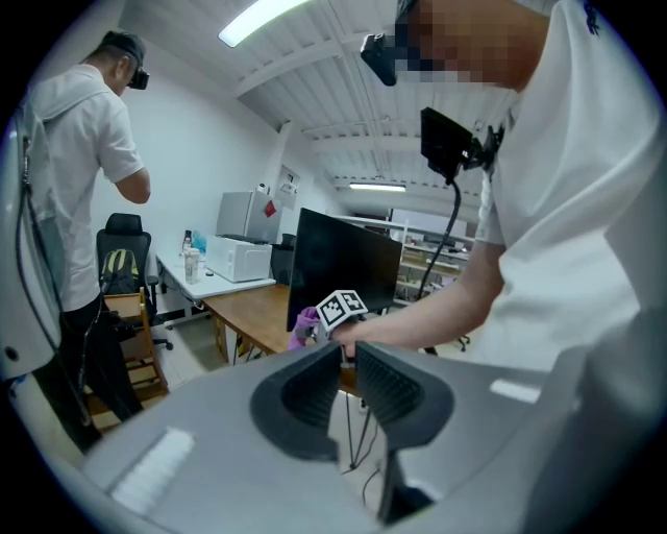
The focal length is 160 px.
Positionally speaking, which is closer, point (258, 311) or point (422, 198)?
point (258, 311)

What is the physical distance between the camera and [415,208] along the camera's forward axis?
327.7 cm

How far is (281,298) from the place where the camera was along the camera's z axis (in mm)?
864

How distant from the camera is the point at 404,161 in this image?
2.290 metres

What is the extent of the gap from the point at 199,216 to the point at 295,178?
4.755 feet

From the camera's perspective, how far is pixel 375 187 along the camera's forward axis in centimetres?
271.6

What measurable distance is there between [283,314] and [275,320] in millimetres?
76

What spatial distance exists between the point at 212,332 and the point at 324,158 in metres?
3.306

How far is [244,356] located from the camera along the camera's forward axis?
3.607 ft

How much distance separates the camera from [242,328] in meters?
0.504

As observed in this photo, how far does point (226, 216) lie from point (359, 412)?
6.961ft

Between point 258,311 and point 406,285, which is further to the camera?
point 406,285

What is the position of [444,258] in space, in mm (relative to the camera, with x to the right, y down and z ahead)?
(2097, -163, 2806)

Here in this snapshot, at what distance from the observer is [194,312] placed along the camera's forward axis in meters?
1.272

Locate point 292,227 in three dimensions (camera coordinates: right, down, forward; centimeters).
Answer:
(-75.8, -62.5, 246.5)

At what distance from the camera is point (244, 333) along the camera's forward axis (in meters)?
0.486

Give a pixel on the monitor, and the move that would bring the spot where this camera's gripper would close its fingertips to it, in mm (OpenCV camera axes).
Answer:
(343, 261), offset (6, -70, 395)

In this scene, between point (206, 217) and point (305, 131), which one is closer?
point (206, 217)
